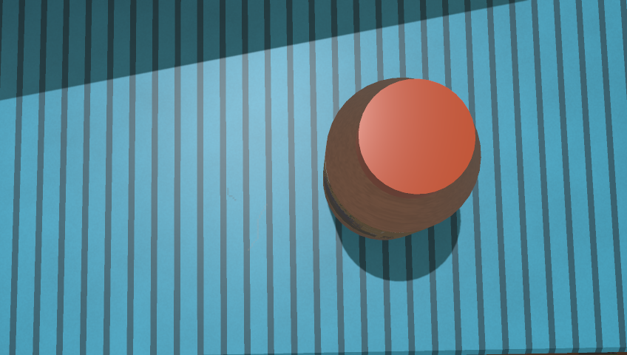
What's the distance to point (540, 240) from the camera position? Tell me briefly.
Estimated at 29.3 cm.

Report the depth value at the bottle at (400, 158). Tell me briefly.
Estimated at 19.8 cm.

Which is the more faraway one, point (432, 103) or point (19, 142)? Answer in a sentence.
It would be point (19, 142).

